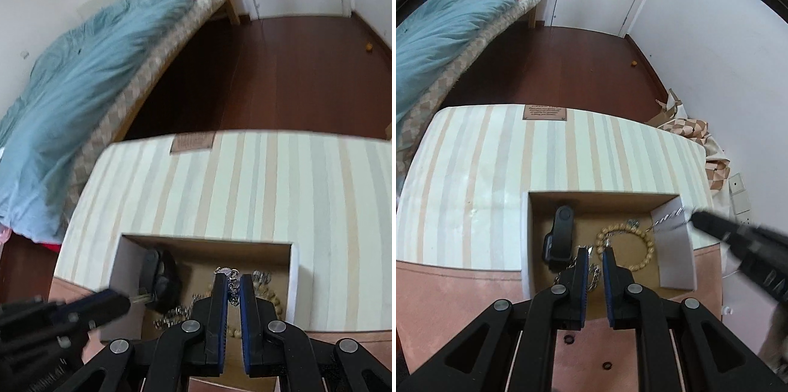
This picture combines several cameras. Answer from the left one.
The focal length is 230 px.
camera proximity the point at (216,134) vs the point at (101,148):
point at (216,134)
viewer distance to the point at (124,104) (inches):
23.4
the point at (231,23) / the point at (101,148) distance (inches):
75.8
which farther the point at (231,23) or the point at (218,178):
point at (231,23)
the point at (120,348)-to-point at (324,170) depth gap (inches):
7.3
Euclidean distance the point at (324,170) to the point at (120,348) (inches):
10.8
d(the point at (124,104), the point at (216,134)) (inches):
14.9
